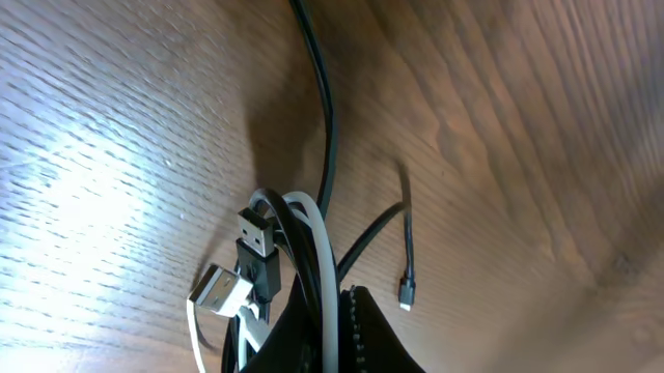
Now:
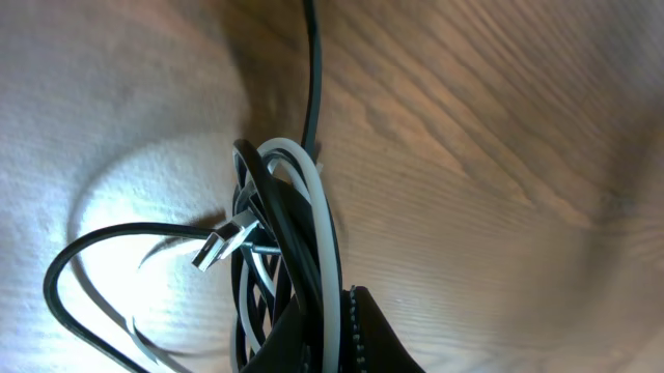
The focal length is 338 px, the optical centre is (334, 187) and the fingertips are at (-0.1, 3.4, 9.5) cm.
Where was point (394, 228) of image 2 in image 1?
[423, 255]
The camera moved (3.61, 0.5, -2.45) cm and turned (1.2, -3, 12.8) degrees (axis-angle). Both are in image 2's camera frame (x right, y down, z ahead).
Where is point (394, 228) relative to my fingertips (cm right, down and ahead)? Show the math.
Match in image 1: (423, 255)
Lens distortion: small
With the camera's turn undone = (423, 255) rotated by (-1.2, 3, -12.8) degrees = (456, 240)
Disparity in x = 456 - 394 = 62 px
Pixels from centre = 456 - 334 = 122 px
Depth = (focal length × move right - pixels from centre × move ahead) / disparity = (338 × 3.61 - 122 × (-2.45)) / 62 = (1220.18 - (-298.9)) / 62 = 1519.08 / 62 = 24.5 cm
Right of the camera = (x - centre x) × depth / focal length = (394 - 334) × 24.5 / 338 = 4.3 cm
Down from the camera = (y - centre y) × depth / focal length = (228 - 187) × 24.5 / 338 = 3.0 cm
From the fingertips = (right, down, depth) - fingertips = (4.3, 3.0, 24.5) - (-0.1, 3.4, 9.5) = (4.4, -0.4, 15.0) cm
Between the fingers? no
